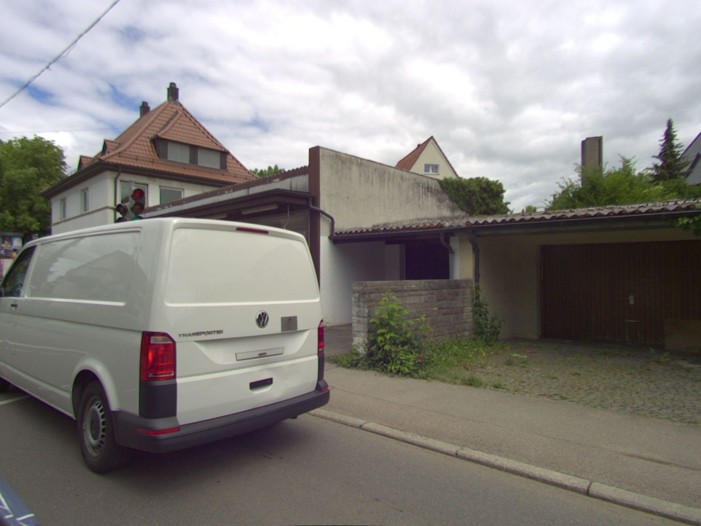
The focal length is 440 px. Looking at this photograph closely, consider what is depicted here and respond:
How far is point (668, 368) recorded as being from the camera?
24.2 feet

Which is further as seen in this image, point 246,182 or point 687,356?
point 246,182

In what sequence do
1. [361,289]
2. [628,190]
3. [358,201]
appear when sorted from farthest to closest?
1. [628,190]
2. [358,201]
3. [361,289]

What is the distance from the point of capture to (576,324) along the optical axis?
9723 mm

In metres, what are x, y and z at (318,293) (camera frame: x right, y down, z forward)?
(-0.20, 0.19, 2.78)

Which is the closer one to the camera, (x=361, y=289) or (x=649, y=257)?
(x=361, y=289)

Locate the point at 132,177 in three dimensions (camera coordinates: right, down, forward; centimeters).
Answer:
(-1119, -425, 2197)

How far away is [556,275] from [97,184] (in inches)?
874

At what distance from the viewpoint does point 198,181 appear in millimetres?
24753

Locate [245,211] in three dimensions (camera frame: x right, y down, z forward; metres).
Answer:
(-2.70, -1.29, 11.14)

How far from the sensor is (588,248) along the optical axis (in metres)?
9.29

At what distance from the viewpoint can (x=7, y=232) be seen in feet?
107

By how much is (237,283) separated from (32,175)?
135ft

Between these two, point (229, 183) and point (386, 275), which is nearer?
point (386, 275)

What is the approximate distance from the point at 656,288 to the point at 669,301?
1.00ft

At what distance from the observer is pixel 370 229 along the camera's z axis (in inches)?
487

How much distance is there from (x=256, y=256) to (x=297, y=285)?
13.2 inches

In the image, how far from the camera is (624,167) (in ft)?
60.8

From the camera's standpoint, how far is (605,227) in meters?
7.21

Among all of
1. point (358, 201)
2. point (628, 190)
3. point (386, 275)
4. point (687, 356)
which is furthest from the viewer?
point (628, 190)

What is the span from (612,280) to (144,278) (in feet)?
30.6

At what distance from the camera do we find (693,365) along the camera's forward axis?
8.05 m

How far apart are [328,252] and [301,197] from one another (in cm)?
903
